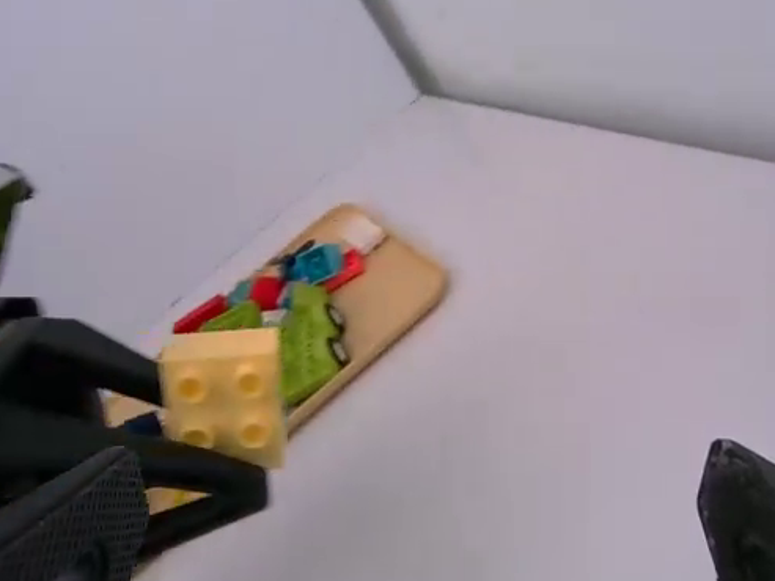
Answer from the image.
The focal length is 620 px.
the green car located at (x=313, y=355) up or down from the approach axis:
down
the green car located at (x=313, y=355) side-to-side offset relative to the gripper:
8.2 centimeters to the left
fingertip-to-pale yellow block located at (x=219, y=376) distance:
9.9 centimeters
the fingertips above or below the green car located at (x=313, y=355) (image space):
below
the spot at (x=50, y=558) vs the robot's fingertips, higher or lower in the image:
lower
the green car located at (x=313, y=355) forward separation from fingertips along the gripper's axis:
33.1 centimeters
